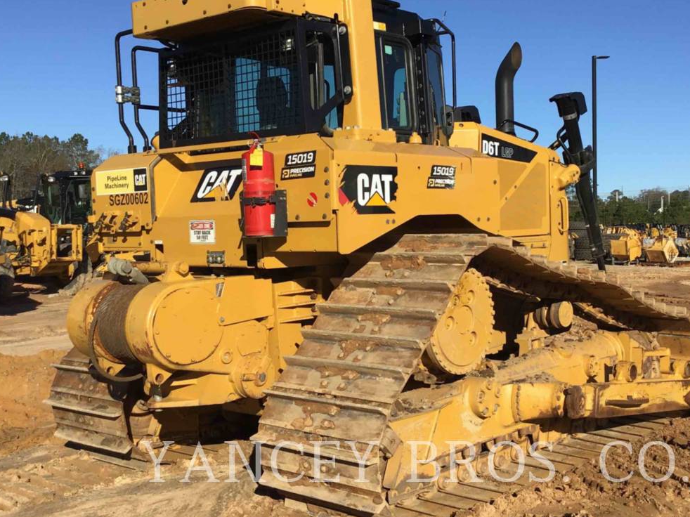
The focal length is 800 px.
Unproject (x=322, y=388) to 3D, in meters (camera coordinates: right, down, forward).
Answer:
(-0.12, 0.70, 4.34)

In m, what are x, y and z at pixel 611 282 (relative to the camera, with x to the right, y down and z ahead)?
(1.95, 0.17, 5.78)

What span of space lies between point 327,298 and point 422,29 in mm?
2058

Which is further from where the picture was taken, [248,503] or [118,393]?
[118,393]

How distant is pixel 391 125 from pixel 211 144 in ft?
4.16

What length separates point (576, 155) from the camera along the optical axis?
741 cm

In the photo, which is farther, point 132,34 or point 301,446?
point 132,34

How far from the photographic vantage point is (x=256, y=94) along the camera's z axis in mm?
5612

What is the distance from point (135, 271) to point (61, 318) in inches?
407

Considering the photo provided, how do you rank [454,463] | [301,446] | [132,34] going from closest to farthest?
[301,446] → [454,463] → [132,34]

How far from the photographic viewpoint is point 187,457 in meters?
5.90

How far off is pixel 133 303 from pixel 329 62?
6.62ft

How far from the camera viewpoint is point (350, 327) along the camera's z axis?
460 centimetres

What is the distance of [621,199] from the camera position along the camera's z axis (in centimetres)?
6847

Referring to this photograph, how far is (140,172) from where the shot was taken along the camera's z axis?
5.77 metres

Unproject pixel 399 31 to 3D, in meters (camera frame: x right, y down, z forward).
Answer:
(0.39, -1.61, 5.70)

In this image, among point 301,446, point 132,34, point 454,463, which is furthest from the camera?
point 132,34

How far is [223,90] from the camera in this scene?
5.83 metres

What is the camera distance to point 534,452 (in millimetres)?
5742

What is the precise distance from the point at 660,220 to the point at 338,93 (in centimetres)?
5716

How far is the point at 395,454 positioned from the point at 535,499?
1243mm

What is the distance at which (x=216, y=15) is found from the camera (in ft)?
17.3
